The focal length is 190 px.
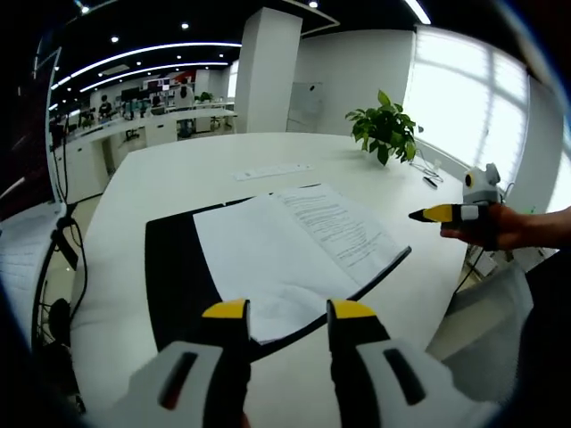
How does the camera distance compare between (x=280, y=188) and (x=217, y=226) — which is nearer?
(x=217, y=226)

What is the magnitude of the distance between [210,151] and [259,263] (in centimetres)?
62.7

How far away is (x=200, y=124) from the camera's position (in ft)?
13.399

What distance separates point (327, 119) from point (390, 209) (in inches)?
116.10

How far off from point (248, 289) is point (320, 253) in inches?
5.35

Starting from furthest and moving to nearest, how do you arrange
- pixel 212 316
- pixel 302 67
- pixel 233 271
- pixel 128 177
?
pixel 302 67 > pixel 128 177 > pixel 233 271 > pixel 212 316

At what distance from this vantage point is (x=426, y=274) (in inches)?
11.70

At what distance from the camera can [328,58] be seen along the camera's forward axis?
96.03 inches

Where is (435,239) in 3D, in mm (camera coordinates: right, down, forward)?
(410, 71, 400)

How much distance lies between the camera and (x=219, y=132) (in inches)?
165.35

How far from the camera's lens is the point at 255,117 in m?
2.597

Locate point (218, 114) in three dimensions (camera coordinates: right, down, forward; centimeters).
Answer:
(-91.3, -130.2, 209.4)

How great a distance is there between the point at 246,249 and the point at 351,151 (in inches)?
37.42

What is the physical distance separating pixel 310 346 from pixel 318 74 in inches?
148.15

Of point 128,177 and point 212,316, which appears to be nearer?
point 212,316

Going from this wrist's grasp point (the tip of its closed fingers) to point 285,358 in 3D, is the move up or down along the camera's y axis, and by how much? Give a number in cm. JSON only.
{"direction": "down", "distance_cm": 11.1}

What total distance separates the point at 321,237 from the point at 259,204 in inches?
6.22

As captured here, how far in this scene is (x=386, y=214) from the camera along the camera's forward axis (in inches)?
18.48

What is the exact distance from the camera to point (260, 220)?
0.372m

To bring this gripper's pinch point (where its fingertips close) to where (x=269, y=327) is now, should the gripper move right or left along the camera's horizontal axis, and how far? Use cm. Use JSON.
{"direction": "left", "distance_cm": 2.6}

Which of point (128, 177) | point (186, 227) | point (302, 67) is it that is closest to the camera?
point (186, 227)

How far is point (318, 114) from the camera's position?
304.6cm

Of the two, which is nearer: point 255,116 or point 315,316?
point 315,316

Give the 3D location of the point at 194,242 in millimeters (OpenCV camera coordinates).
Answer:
(-168, 52, 304)

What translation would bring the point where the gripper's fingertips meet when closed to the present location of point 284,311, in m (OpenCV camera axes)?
(-0.009, 0.069, 0.108)

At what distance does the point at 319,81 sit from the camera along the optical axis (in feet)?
9.010

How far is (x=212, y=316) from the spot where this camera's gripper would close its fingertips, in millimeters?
54
